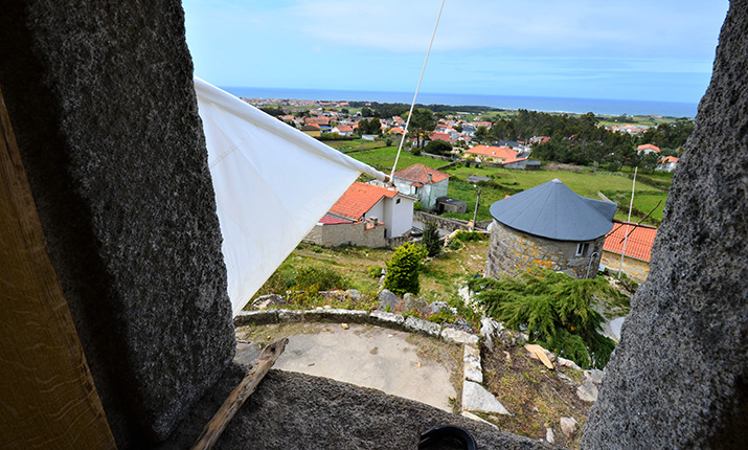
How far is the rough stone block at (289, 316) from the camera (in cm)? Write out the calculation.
Edges: (278, 315), (303, 315)
Actual size: about 38.4 cm
Size in the image = 303 - 278 = 25 px
Focal length: about 370 px
Distance = focal length * actual size / size in the image = 370 * 38.4 / 25 = 568.3 cm
